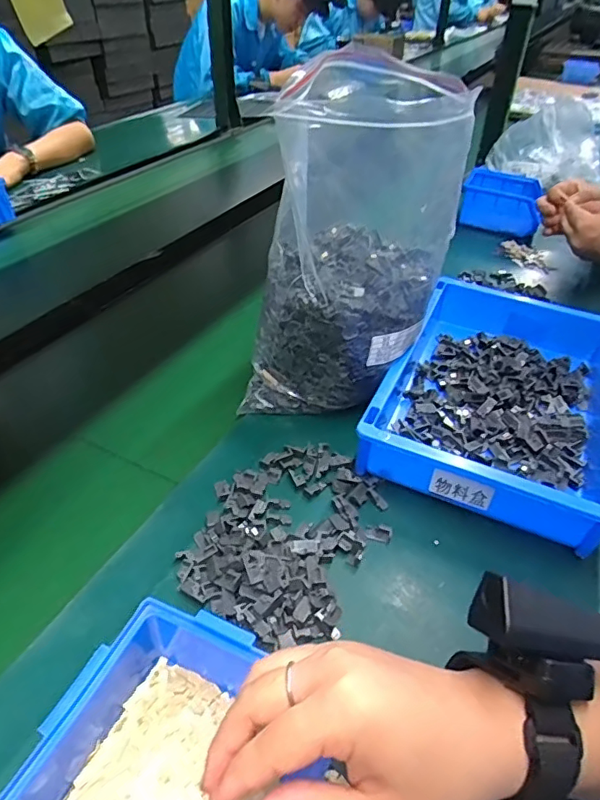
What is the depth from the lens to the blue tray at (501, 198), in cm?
92.6
